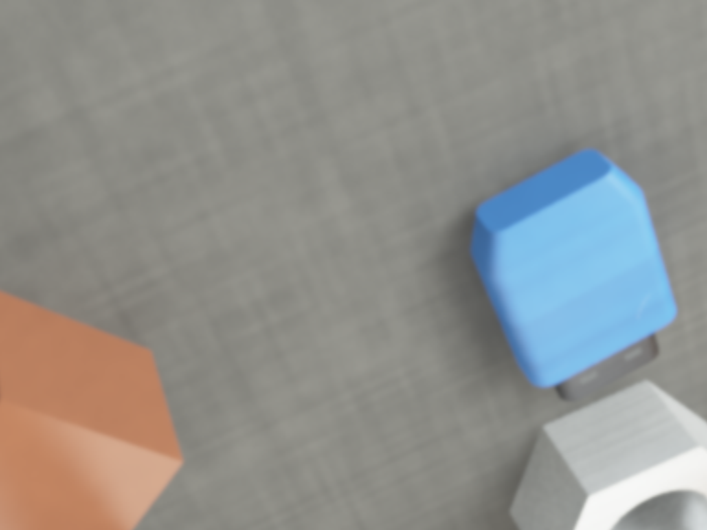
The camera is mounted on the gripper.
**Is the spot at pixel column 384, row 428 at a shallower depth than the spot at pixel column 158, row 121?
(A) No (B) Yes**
A

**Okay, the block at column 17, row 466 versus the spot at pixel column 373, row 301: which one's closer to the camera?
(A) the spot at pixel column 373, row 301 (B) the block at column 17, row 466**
B

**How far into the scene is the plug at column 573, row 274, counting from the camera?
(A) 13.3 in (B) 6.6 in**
B

